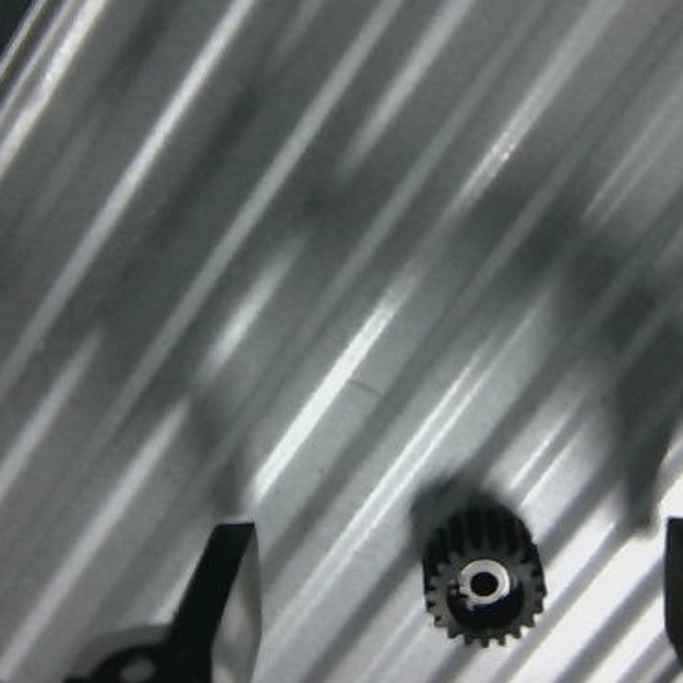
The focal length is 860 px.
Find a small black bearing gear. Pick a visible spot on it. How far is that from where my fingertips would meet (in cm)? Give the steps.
Where the fingertips would meet: at (458, 556), depth ~ 16.0 cm
Small black bearing gear: at (484, 571), depth ~ 15.4 cm
Forward = object depth - fingertip depth = 15.4 - 16.0 = -0.6 cm
Right of the fingertips ~ 0.4 cm
Down from the fingertips ~ 0.0 cm
Total distance = sqrt(forward**2 + right**2 + down**2) = sqrt((-0.6)**2 + 0.4**2 + 0.0**2) = 0.7 cm
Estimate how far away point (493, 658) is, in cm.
16.6
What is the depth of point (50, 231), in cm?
15.2
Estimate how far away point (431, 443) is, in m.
0.158
